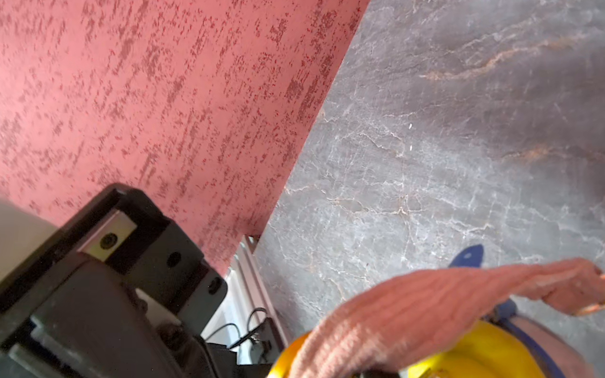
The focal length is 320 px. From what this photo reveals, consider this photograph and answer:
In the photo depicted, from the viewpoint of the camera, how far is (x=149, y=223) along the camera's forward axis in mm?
144

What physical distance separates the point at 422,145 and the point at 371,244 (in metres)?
0.129

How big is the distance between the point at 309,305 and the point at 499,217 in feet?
0.952

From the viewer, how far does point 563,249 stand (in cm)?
22.3

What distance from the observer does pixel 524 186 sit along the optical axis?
258 millimetres

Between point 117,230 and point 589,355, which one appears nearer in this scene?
point 117,230

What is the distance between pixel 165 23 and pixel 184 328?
0.502 m

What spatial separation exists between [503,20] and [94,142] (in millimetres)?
597

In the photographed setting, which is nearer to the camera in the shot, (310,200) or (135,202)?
(135,202)

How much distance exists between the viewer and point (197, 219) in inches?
26.24

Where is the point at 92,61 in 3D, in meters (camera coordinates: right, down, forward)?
(-0.301, -0.176, 0.504)

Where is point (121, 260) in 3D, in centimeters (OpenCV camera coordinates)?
(-6.9, 2.6, 13.8)

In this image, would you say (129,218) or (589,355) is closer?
(129,218)

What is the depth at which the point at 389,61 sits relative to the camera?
0.457m

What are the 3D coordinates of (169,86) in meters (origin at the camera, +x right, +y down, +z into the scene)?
(-0.214, -0.158, 0.552)

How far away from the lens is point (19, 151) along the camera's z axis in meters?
0.520

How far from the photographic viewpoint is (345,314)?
8.1cm

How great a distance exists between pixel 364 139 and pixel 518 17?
232 millimetres

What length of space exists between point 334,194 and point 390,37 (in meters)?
0.241

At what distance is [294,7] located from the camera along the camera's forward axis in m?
0.570

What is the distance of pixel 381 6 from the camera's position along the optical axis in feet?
1.678

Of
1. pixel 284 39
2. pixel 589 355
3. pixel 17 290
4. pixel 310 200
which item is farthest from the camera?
pixel 284 39

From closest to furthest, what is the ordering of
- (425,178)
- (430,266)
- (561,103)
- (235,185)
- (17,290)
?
(17,290) < (561,103) < (430,266) < (425,178) < (235,185)
